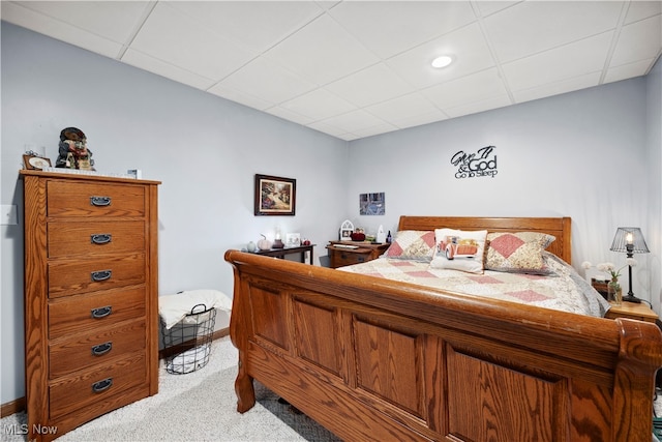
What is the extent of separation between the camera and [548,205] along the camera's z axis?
9.62 feet

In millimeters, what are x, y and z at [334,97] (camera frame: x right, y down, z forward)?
(37, -1243, 2928)

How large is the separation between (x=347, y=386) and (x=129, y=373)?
1550 millimetres

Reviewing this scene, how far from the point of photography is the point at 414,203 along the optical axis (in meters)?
3.87

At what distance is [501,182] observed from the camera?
3.21 metres

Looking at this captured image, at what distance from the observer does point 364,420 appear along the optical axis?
125 centimetres

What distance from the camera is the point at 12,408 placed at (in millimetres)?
1835

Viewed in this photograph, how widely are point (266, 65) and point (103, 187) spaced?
1.46m

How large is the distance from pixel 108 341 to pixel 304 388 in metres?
1.32

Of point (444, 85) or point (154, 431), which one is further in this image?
point (444, 85)

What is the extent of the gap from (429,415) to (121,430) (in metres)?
1.79

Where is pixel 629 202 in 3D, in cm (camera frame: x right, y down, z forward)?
(260, -16, 253)

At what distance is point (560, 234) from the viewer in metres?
2.80

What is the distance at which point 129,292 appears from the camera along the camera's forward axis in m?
1.91

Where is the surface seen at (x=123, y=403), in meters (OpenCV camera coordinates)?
(-1.36, 1.19, 1.90)

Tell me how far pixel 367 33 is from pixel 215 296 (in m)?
2.38

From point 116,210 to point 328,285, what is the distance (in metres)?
1.51

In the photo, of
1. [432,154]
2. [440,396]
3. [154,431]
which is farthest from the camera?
[432,154]

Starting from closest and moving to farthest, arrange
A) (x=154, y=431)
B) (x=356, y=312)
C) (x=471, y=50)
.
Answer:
(x=356, y=312), (x=154, y=431), (x=471, y=50)

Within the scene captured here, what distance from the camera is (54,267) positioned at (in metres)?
1.65

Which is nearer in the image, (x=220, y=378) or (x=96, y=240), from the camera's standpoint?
(x=96, y=240)

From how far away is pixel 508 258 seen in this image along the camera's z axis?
8.34ft

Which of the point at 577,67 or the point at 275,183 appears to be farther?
the point at 275,183
